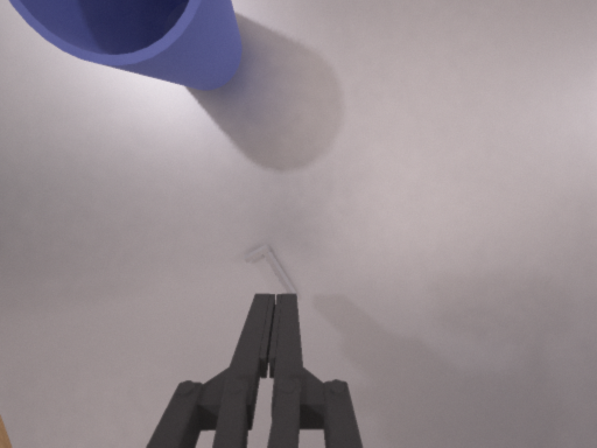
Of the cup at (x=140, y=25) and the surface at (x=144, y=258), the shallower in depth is the cup at (x=140, y=25).
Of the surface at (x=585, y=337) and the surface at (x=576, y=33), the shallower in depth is the surface at (x=576, y=33).
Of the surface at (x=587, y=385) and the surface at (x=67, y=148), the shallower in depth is the surface at (x=67, y=148).
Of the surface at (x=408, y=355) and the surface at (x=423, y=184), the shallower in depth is the surface at (x=423, y=184).
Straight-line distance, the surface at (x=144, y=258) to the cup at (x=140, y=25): 143 millimeters.
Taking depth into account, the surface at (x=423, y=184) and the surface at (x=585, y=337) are 183 millimeters apart.
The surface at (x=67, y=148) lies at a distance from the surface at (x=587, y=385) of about 433 millimeters.
